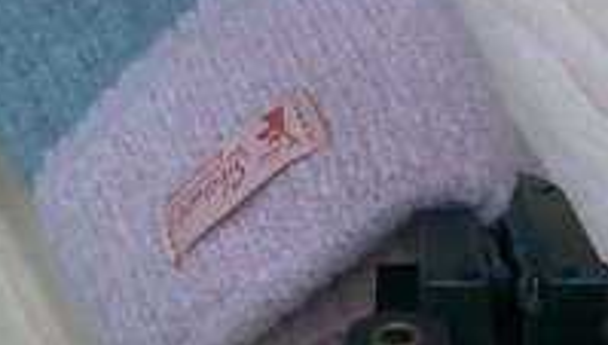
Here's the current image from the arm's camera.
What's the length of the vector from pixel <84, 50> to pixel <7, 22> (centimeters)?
2.0 cm

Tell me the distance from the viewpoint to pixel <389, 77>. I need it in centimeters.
10.1 cm

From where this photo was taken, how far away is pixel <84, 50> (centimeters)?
13.7 cm

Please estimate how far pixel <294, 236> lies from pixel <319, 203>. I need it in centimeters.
0.6 cm

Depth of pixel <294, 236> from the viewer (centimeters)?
9.6 cm

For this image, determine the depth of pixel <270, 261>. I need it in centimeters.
9.6 cm

